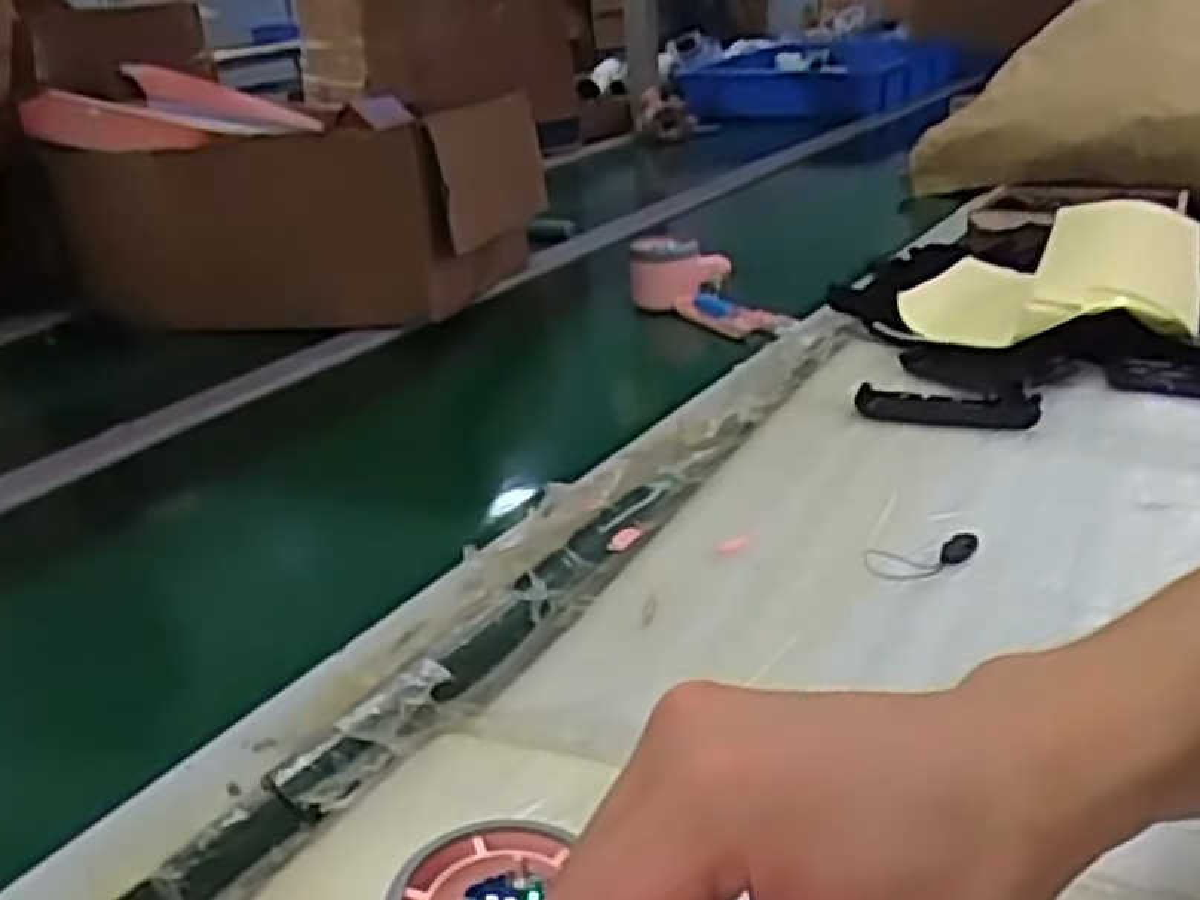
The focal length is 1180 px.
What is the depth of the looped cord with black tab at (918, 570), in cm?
54.6
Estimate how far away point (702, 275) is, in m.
0.922
